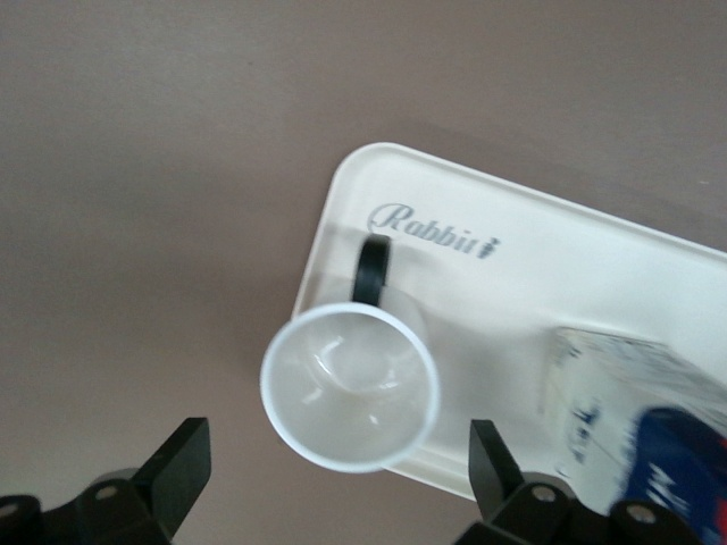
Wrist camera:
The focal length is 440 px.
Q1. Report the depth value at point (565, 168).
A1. 0.284 metres

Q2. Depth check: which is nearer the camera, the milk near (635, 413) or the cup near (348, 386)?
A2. the milk

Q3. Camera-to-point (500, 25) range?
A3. 0.273 metres

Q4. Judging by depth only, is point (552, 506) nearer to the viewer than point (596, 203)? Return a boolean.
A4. true

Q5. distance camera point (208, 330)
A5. 0.332 metres

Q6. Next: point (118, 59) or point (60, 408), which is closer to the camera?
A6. point (118, 59)

